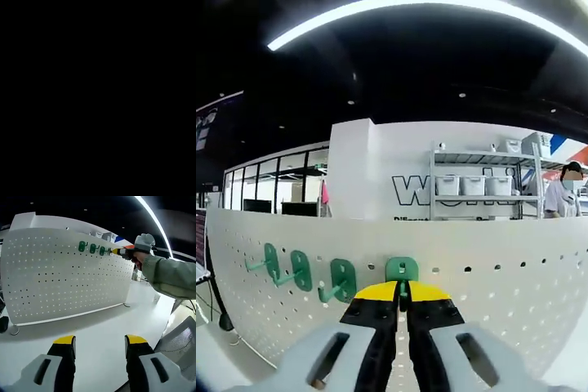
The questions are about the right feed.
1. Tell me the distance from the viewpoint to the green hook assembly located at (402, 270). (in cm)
11.4 cm
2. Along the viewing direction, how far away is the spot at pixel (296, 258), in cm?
14.7 cm
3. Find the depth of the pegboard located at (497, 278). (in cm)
11.0 cm
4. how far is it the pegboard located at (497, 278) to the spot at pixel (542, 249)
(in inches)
2.0 in
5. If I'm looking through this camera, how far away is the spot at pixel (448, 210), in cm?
249.1 cm
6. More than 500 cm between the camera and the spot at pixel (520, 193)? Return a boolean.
false
